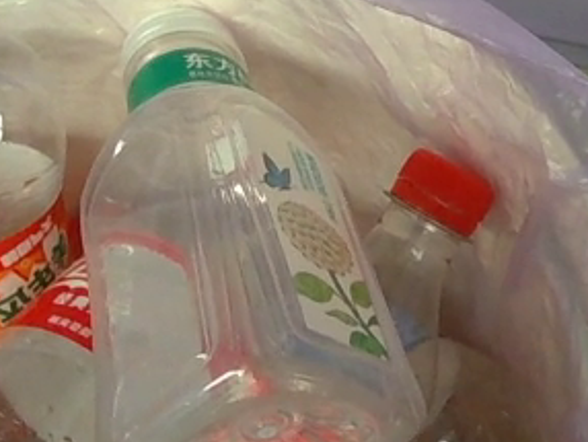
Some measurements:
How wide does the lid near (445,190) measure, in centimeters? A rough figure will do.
2 centimeters
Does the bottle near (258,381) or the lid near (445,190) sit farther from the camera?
the lid
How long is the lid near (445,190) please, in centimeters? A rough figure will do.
3 centimeters
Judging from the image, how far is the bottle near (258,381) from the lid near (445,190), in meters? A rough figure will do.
0.10 meters
